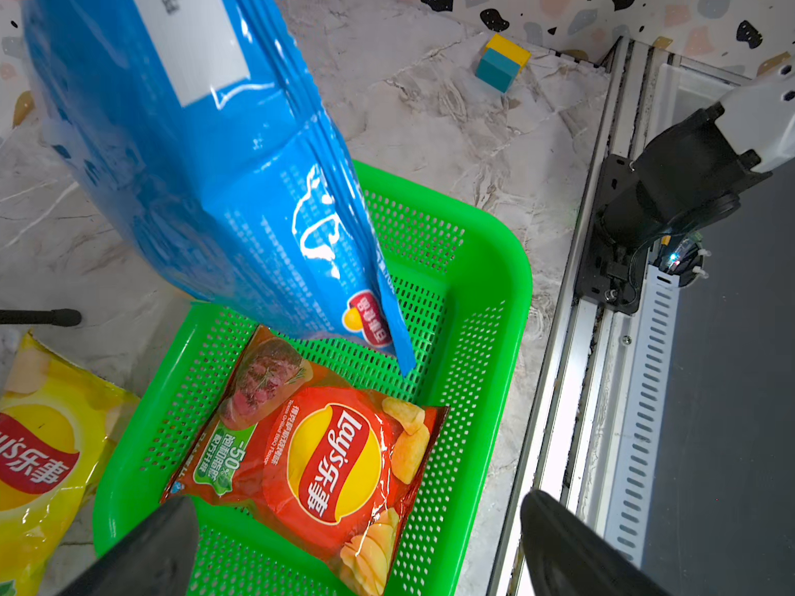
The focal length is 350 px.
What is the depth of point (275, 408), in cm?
29.1
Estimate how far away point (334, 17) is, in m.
0.51
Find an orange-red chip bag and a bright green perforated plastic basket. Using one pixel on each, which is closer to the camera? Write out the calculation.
Orange-red chip bag: pixel (313, 450), depth ≈ 27.7 cm
Bright green perforated plastic basket: pixel (457, 261), depth ≈ 36.1 cm
Compare the depths: 27.7 < 36.1
Answer: orange-red chip bag
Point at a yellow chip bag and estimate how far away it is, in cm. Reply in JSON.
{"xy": [59, 409], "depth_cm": 29.3}
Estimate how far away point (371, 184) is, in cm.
32.7
